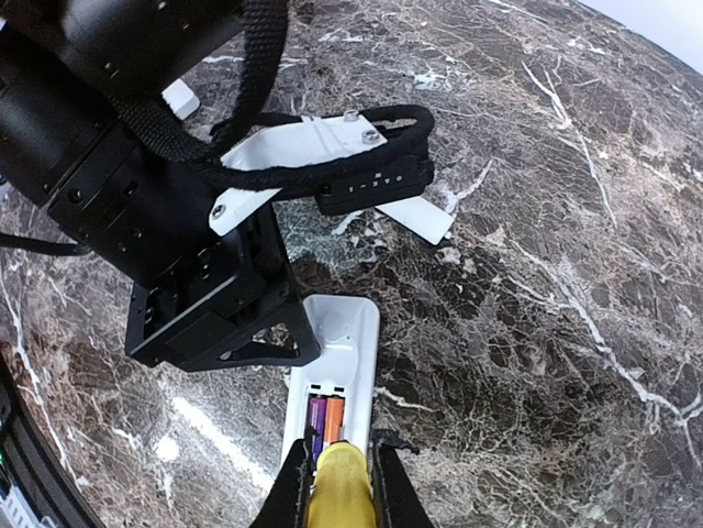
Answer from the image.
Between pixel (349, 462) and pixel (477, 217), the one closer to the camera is pixel (349, 462).
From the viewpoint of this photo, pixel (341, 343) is 0.213 meters away.
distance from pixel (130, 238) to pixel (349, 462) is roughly 0.104 meters
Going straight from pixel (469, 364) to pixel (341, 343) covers 0.080 meters.
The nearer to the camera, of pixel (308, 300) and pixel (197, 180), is pixel (197, 180).
